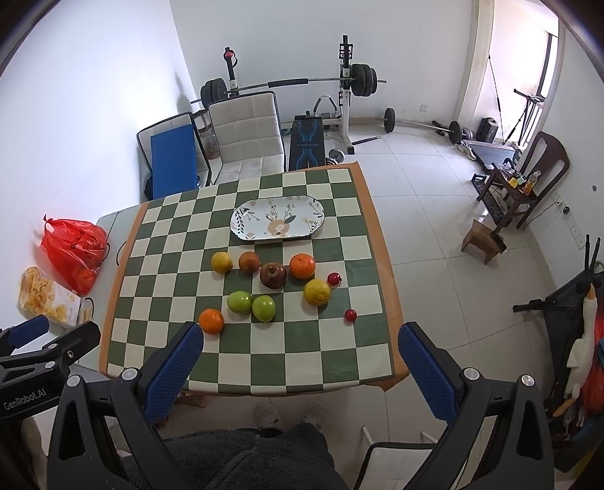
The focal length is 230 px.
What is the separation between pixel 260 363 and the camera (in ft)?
1.495

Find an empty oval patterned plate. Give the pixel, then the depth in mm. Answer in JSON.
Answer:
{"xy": [279, 223], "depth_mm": 658}

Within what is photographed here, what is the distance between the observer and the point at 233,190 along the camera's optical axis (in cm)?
76.5

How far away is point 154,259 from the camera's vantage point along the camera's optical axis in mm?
631

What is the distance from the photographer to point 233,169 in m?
1.311

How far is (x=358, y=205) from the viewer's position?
0.683 metres

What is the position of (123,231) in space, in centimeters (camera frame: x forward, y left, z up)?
(72.2, 69.8, 6.2)

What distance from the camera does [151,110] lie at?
3.890ft

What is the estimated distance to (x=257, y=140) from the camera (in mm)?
1263

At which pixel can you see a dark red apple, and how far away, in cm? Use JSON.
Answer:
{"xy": [272, 275], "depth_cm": 51.9}

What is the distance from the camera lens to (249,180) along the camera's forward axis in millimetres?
785

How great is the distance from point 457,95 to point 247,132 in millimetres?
2446

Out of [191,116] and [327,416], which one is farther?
[191,116]

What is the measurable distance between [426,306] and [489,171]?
1.736 meters

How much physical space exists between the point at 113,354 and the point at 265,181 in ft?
2.457

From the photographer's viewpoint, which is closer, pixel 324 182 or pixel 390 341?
pixel 390 341

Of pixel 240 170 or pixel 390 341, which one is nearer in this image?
pixel 390 341

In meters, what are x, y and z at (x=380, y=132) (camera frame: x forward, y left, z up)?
(2.196, -0.837, 1.204)

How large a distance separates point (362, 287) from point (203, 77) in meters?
2.377
